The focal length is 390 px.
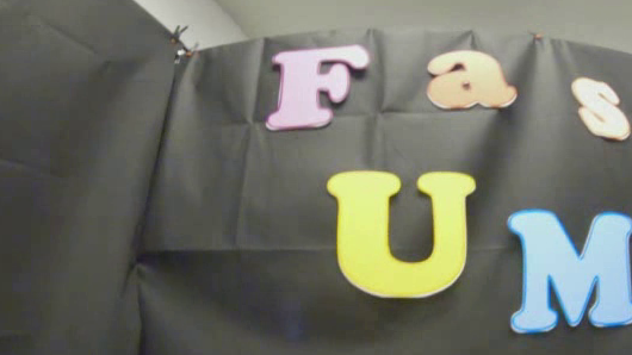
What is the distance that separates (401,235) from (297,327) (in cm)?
33.7

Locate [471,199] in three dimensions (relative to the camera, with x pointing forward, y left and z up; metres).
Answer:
(0.841, -0.363, -0.045)

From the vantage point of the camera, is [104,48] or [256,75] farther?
[256,75]

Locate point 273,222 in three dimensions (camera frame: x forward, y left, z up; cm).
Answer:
(92.3, 10.4, -12.3)

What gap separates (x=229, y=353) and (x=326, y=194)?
49.5 cm

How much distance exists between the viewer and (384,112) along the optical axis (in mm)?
1024

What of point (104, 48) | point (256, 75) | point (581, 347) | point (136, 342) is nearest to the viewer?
point (581, 347)

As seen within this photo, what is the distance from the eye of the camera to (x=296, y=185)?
96.5 cm

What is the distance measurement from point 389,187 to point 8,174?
87.7cm

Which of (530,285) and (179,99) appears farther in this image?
(179,99)

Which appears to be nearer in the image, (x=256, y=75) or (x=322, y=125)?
(x=322, y=125)

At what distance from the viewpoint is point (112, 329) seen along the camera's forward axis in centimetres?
81.0

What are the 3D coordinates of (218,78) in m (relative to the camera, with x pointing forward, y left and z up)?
(1.270, 0.332, 0.409)

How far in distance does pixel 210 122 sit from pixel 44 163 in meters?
0.54

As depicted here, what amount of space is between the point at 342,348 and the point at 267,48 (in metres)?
1.13

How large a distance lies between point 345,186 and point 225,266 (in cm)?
36.7

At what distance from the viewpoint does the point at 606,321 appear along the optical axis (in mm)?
605

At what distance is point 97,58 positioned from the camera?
0.94 metres

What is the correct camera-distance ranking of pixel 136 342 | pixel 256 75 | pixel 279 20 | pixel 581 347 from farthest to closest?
pixel 279 20
pixel 256 75
pixel 136 342
pixel 581 347

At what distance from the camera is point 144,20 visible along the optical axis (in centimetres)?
116.0

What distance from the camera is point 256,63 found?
4.129ft

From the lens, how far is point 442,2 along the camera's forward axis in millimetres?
2499

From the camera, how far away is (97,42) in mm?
932
